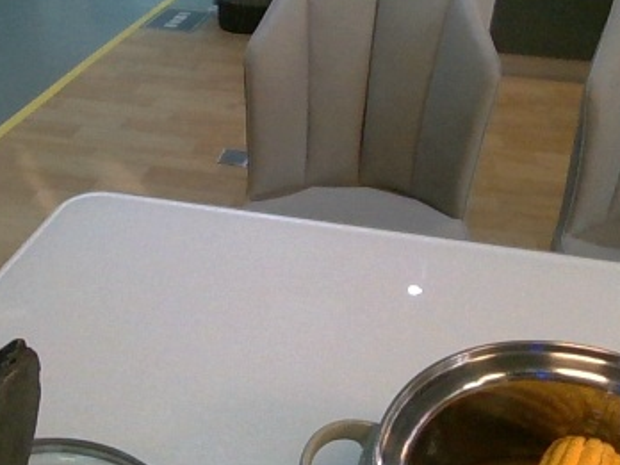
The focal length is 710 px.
### What is the depth value of the spot at (576, 220)? Roughly is fine. Don't use digits.
one hundred forty-two centimetres

### Is the separation between the spot at (280, 116) and the camera under 200 centimetres? (yes/no)
yes

### What is the distance between the camera and the spot at (453, 136)? Roughly is fine. Don't use digits.
one hundred thirty-eight centimetres

### Compute the depth of the spot at (401, 65) in camera coordinates. Roughly is fine. Don't use digits.
one hundred thirty-nine centimetres

### Camera distance of the spot at (32, 417)? Roughly is fine. Don't use digits.
ten centimetres

### Give me the depth of the spot at (342, 330). Roughly is fine. Don't use digits.
sixty-eight centimetres

